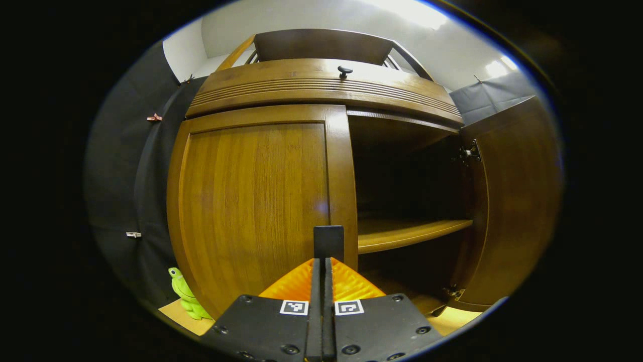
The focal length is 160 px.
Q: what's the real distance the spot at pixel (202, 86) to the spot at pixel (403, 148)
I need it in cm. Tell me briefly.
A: ~52.1 cm
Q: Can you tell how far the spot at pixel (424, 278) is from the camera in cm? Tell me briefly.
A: 33.1 cm.
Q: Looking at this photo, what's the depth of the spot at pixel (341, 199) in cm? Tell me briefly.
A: Around 19.1 cm.
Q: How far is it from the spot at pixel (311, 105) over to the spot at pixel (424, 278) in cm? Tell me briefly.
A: About 58.0 cm, straight-line.
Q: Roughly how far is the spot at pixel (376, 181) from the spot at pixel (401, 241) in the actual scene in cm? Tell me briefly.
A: It comes to 37.7 cm.
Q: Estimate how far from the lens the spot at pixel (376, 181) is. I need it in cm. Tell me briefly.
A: It's roughly 56.5 cm from the lens.
